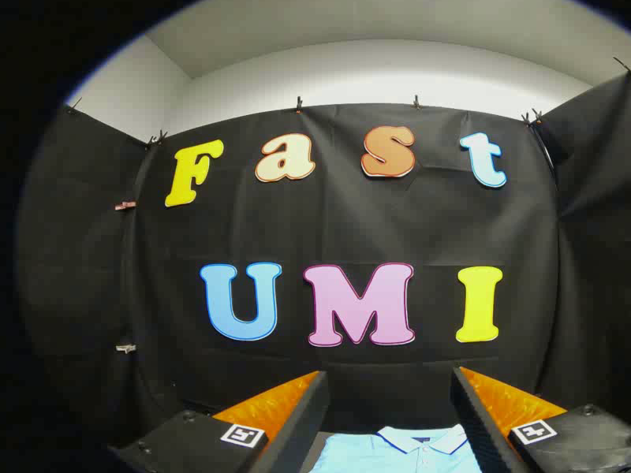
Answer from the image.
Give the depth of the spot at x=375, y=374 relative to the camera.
74.2 cm.
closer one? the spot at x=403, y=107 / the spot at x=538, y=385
The spot at x=538, y=385.
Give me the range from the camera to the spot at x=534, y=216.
76.6 cm.
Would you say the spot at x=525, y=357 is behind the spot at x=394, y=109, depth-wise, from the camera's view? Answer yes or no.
No.
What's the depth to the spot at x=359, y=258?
86.0 cm.
